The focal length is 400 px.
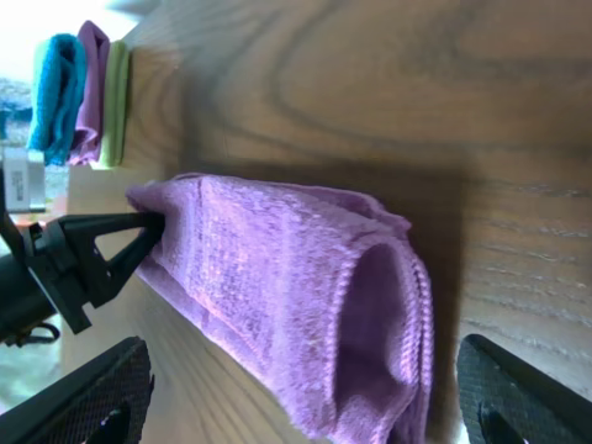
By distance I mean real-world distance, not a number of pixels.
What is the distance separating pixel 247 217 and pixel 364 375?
0.317 feet

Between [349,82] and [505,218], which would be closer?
[505,218]

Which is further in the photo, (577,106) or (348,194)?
(348,194)

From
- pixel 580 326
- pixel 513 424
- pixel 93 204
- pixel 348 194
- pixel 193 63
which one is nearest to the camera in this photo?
pixel 513 424

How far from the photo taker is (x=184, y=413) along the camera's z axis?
0.322 meters

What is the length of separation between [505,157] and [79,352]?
78.0 cm

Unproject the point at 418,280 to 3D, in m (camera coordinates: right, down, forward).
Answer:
(0.040, 0.019, 0.131)

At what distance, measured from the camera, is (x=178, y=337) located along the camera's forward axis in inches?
13.20

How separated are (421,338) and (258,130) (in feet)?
0.506

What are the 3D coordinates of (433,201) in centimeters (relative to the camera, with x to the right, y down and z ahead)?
(4.9, -0.7, 14.2)

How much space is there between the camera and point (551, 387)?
0.219 ft

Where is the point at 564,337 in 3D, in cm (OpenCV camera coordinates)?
(7.3, 3.2, 10.8)

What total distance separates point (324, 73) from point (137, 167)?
0.313 meters

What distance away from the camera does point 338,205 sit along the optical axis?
162mm

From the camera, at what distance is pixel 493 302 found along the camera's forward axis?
0.124 m

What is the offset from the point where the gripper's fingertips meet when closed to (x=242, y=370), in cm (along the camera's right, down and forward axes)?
(-3.4, 5.8, 15.3)

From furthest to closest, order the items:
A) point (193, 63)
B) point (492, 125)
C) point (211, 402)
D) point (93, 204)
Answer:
point (93, 204), point (193, 63), point (211, 402), point (492, 125)

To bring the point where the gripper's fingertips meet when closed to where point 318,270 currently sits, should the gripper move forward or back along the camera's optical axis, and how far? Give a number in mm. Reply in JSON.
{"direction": "forward", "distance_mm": 38}

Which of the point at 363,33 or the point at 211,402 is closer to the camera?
the point at 363,33

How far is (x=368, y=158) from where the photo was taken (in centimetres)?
16.8

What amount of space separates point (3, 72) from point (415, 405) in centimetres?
113.1

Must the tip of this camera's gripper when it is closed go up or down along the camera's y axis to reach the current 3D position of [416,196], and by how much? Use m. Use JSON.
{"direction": "up", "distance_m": 0.044}

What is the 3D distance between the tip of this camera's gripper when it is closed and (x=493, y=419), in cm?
4.3

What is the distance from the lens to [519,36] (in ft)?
0.391

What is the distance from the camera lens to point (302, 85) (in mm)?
205

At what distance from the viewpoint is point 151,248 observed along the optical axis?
1.089 feet

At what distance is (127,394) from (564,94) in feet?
0.438
